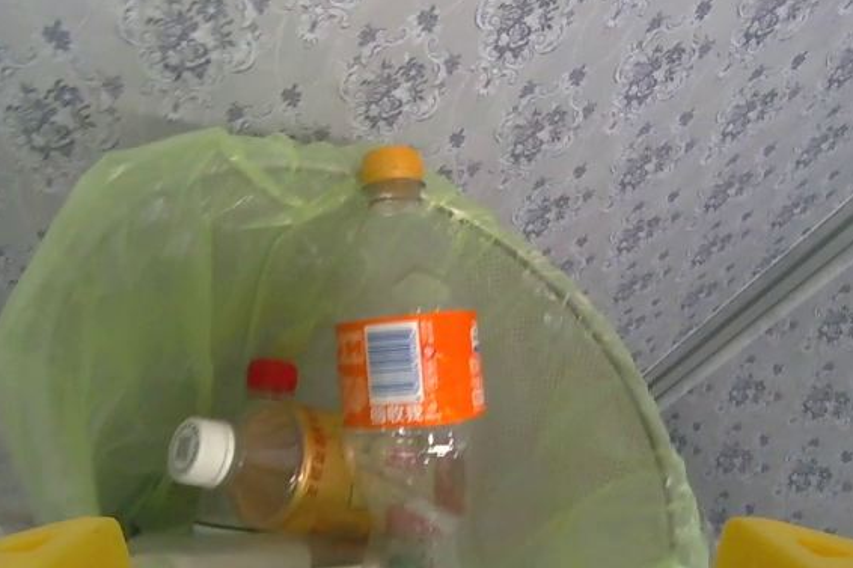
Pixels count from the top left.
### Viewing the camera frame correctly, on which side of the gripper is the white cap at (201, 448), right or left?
left

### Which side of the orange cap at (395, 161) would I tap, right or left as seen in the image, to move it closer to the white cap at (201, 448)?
right

